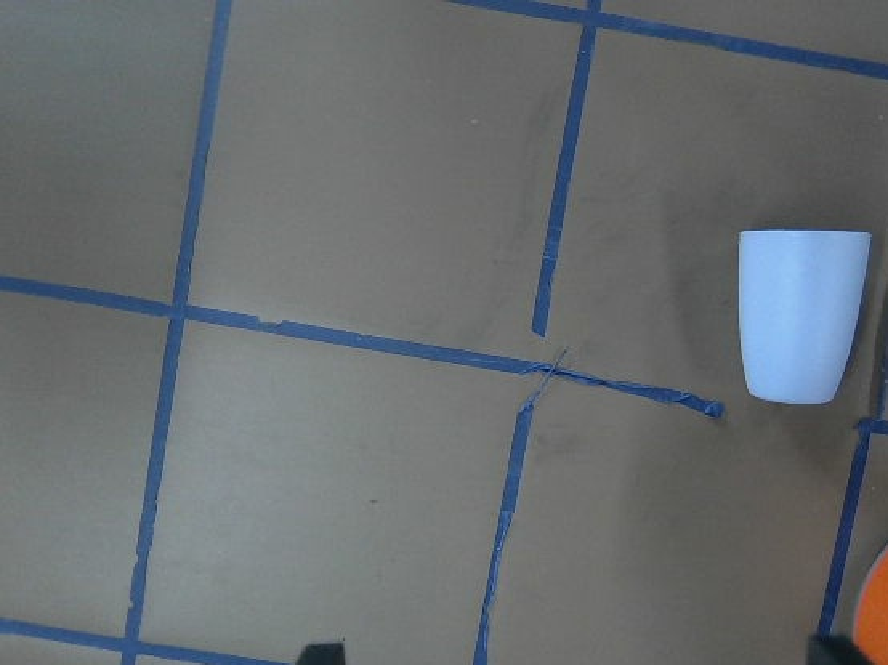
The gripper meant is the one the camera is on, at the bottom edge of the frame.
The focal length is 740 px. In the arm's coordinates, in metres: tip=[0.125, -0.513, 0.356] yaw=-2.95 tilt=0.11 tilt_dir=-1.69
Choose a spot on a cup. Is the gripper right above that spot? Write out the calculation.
Cup: at (803, 276)
Spot straight below the gripper: (522, 469)
Error right in the picture ≈ 0.169 m
Error up in the picture ≈ 0.120 m
Picture right, in the arm's axes = (cos(yaw), sin(yaw)) = (cos(-2.95), sin(-2.95)) = (-0.982, -0.190)
Picture up, in the arm's axes = (-sin(yaw), cos(yaw)) = (0.190, -0.982)
Move = error right · picture right + error up · picture up = 0.169 · (-0.982, -0.190) + 0.120 · (0.190, -0.982) = (-0.143, -0.150) m
New position = tip + move = (0.125, -0.513) + (-0.143, -0.150) = (-0.018, -0.663) m
Distance to move = √((-0.143)² + (-0.150)²) = 0.207 m
Lined up (within 0.02 m)? 0.207 ≥ 0.02, so no
